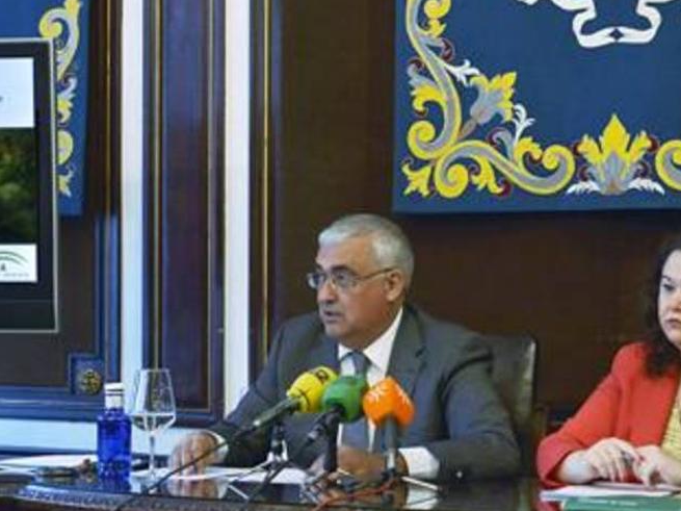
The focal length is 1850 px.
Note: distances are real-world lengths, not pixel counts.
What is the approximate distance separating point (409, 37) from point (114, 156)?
899 mm

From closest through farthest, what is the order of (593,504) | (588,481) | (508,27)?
(593,504), (588,481), (508,27)

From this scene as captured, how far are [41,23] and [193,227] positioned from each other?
70 centimetres

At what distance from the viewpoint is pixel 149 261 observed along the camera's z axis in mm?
4852

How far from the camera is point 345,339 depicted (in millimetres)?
3884

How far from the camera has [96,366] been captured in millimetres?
4927

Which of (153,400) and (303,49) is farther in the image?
(303,49)

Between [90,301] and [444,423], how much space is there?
1.49m

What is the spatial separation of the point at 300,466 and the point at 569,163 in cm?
111

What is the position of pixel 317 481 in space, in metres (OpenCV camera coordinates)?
(-0.04, 0.40, 3.24)

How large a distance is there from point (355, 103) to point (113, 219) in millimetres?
766

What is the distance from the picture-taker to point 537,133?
14.5ft

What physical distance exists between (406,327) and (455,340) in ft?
0.41

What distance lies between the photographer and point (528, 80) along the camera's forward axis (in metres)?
4.42

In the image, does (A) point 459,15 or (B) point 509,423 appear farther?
(A) point 459,15

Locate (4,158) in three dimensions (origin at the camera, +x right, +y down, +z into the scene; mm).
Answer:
(-805, -232, 4422)

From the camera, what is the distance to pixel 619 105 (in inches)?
171

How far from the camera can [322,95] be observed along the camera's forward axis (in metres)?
4.61

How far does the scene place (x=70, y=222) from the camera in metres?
4.97

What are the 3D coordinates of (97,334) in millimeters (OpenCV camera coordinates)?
(-650, 211, 4934)

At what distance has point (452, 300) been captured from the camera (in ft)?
14.8

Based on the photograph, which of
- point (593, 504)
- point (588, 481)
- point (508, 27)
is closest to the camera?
point (593, 504)

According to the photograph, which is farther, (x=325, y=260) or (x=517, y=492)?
(x=325, y=260)
